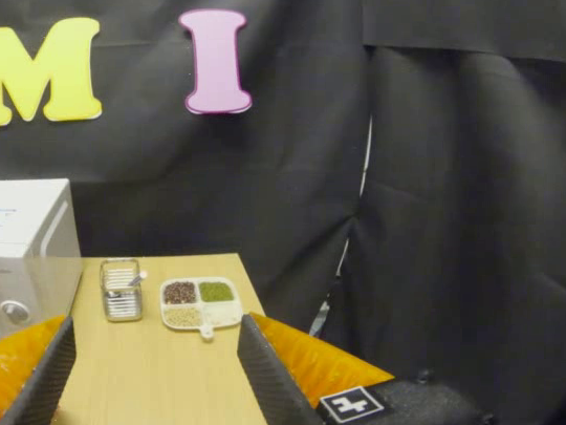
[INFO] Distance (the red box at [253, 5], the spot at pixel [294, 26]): no red box in this image
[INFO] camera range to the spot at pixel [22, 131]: 631 mm
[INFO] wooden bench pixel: [153, 423]
